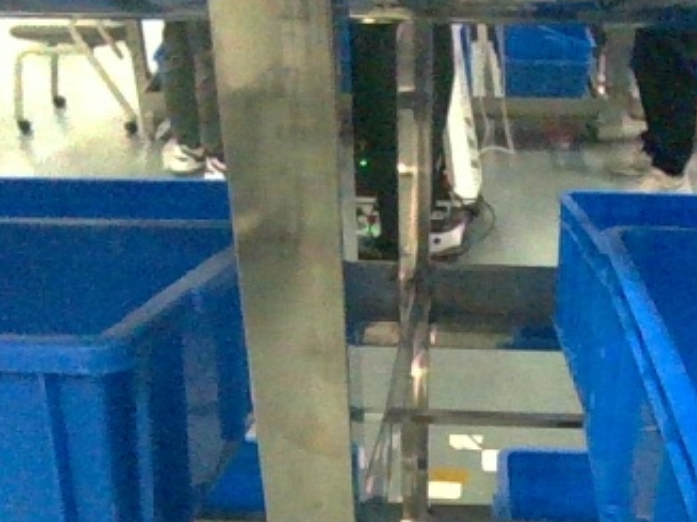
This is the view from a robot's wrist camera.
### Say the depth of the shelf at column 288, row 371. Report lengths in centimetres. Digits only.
32.9

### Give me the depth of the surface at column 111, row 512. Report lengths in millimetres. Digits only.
473

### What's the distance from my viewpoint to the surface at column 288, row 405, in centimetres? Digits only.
33.5

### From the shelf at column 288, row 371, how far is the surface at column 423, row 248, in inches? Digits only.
29.1

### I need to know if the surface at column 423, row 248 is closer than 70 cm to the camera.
No

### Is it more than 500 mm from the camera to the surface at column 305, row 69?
No

